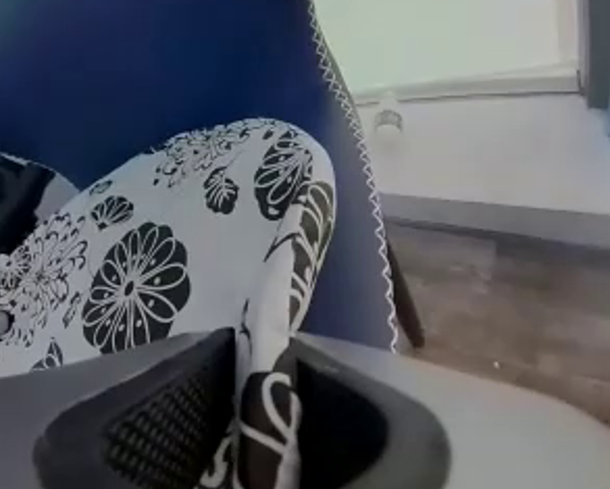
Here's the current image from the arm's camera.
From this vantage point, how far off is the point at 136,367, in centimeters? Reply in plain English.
That's 7.6 cm.
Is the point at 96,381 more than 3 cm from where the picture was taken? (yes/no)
yes
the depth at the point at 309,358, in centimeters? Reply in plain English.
About 9.1 cm.
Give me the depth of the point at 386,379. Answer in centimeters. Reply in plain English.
I'd estimate 7.8 cm.
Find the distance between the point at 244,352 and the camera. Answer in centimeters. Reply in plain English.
Somewhere near 9.8 cm.
